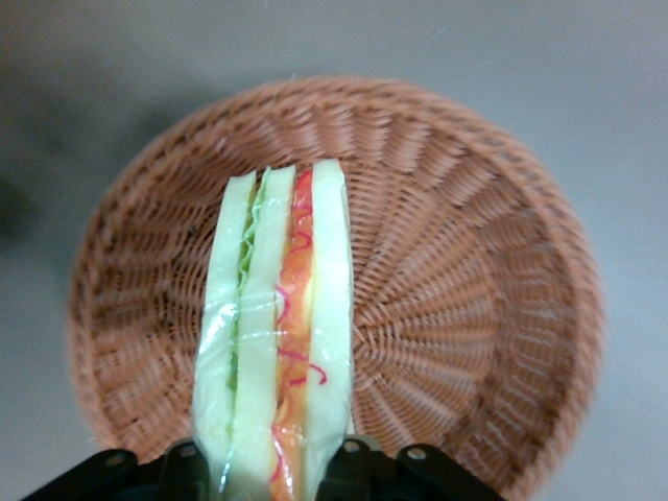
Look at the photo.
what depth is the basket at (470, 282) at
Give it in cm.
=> The camera sees the basket at (470, 282) at a depth of 25.6 cm.
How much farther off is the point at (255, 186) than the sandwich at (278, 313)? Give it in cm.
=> Behind the sandwich at (278, 313), at a greater camera distance, sits the point at (255, 186), by 2.9 cm.
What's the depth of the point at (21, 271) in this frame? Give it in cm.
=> The point at (21, 271) is at a depth of 26.6 cm.
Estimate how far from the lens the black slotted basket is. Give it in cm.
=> There isn't a black slotted basket in this view.
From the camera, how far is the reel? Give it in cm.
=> This photo doesn't show any reel.
